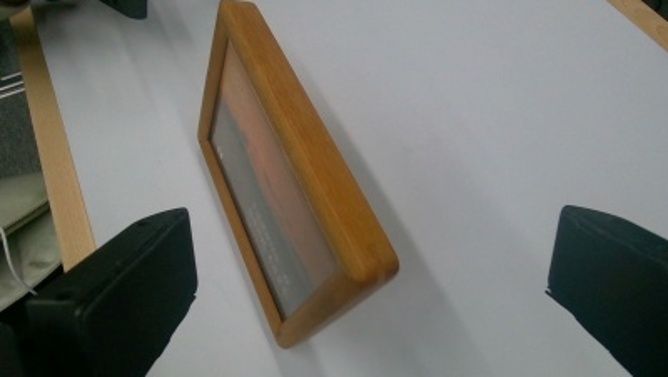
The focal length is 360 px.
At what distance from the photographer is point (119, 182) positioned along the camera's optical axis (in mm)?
281

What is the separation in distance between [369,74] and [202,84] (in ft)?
0.483

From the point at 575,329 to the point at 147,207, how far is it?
0.311 m

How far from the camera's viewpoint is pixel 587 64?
326 millimetres

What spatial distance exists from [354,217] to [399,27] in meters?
0.269

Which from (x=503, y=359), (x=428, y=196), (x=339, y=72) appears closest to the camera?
(x=503, y=359)

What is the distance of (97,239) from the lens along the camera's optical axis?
26.5cm

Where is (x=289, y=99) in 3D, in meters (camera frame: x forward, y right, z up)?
(0.169, -0.020, 0.041)

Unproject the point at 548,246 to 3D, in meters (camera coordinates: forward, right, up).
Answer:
(0.258, 0.155, -0.042)

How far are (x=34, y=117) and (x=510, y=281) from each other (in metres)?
0.398

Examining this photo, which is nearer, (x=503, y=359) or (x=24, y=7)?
(x=503, y=359)

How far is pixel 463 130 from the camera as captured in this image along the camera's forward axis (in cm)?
29.8

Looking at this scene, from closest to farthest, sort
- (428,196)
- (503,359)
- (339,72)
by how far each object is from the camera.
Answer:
(503,359) → (428,196) → (339,72)

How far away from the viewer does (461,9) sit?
356 millimetres

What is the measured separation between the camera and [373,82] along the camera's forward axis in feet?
1.047

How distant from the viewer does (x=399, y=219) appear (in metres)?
0.267

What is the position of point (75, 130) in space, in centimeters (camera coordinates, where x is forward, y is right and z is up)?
(29.9, -21.2, 4.7)

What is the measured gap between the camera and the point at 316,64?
0.328 m

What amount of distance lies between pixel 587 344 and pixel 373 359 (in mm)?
140

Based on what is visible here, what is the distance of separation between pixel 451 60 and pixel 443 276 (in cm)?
19.6

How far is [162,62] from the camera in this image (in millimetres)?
328

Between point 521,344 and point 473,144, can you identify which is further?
point 473,144

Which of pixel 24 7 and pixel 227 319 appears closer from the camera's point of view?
pixel 227 319
